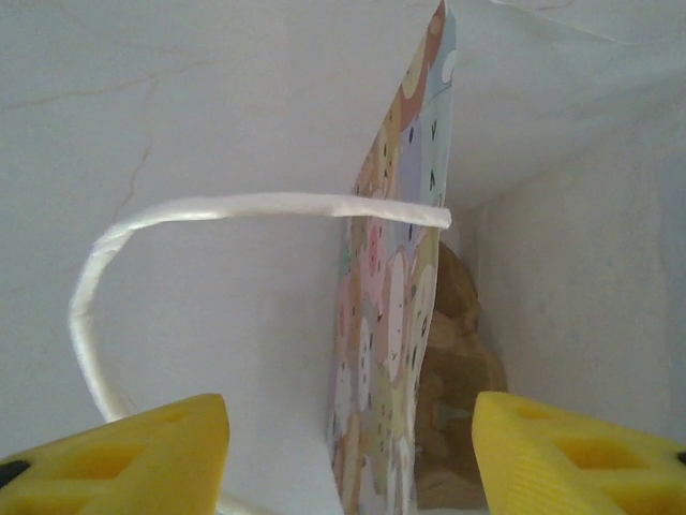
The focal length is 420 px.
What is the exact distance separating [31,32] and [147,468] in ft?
1.499

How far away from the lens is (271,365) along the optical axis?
14.20 inches

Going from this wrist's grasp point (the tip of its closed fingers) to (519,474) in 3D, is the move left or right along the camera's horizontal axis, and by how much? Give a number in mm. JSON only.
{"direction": "right", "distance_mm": 28}

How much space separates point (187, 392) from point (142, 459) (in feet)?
1.023

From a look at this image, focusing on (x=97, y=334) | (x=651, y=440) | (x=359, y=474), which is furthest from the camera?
(x=97, y=334)

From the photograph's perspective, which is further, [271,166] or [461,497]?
[271,166]

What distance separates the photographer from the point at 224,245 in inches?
14.48

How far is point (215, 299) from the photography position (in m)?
0.361

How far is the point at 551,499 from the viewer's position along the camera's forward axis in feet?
0.198

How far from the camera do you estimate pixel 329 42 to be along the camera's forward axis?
40.3 centimetres

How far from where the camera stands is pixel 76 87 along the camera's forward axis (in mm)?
369

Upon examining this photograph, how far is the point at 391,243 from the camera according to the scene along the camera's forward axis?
0.180 metres

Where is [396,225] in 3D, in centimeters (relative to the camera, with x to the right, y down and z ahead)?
(2.1, -1.3, 17.3)

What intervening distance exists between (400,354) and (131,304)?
282mm

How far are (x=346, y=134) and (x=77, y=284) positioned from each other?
268mm

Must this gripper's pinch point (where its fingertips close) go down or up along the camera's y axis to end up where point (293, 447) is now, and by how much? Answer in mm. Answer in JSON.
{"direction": "down", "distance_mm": 126}

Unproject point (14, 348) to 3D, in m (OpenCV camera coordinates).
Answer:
(-0.266, 0.074, 0.338)

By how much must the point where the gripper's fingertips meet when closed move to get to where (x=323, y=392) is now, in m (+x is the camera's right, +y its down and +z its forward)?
(-0.019, 0.081, 0.269)

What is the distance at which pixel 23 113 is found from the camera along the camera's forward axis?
14.20 inches

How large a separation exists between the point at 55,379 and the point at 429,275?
353 mm

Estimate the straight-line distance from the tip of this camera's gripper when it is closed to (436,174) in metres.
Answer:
0.068

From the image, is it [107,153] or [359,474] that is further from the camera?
[107,153]

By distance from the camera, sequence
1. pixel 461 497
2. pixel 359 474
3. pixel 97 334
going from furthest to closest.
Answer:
pixel 97 334 > pixel 461 497 > pixel 359 474

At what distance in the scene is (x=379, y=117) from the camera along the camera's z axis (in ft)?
1.313

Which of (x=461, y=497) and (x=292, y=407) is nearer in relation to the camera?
(x=461, y=497)

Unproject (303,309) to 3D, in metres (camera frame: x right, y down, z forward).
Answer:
(-0.035, 0.046, 0.369)

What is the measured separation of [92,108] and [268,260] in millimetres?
205
